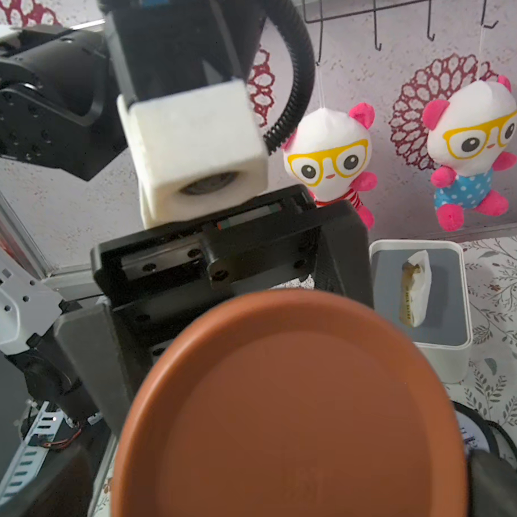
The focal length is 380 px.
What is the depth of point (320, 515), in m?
0.083
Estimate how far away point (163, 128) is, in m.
0.093
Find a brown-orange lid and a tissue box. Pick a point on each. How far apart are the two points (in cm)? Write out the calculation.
Brown-orange lid: pixel (290, 489), depth ≈ 8.4 cm
Tissue box: pixel (441, 336), depth ≈ 42.7 cm
Gap across the image ≈ 18.5 cm
Depth gap = 42.7 − 8.4 = 34.3 cm
Straight-line distance = √(gap across the image² + depth gap²) = √(18.5² + 34.3²) = 39.0 cm
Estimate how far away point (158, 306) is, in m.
0.159
